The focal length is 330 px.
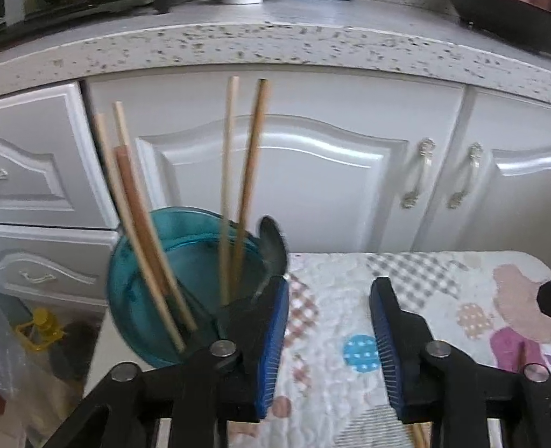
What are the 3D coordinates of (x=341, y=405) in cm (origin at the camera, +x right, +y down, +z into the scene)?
(5.4, 16.5, 26.4)

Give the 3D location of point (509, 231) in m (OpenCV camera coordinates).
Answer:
(0.392, 0.017, 0.461)

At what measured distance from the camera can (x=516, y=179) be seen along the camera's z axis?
38.8cm

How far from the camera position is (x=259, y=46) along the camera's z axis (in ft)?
0.897

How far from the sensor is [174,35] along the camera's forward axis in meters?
0.265

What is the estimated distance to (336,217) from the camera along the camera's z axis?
0.445 meters

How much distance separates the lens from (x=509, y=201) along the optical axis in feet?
1.372

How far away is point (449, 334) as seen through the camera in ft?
1.014

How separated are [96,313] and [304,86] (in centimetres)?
56.1

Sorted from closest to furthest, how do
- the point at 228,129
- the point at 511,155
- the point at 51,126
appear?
1. the point at 228,129
2. the point at 51,126
3. the point at 511,155

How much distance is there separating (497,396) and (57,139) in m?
0.449

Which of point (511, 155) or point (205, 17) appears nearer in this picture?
point (205, 17)

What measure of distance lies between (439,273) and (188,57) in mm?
370

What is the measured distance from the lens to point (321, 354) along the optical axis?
11.97 inches

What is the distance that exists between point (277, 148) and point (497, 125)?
27.7cm

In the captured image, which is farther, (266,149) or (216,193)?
(216,193)

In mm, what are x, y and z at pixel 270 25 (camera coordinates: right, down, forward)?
(-10, -176, 260)

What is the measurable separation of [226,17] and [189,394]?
328mm

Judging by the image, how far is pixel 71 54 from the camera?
26.9cm

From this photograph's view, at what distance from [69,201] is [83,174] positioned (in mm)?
64

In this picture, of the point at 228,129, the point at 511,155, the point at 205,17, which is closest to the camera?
the point at 228,129

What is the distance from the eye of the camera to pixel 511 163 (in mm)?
374
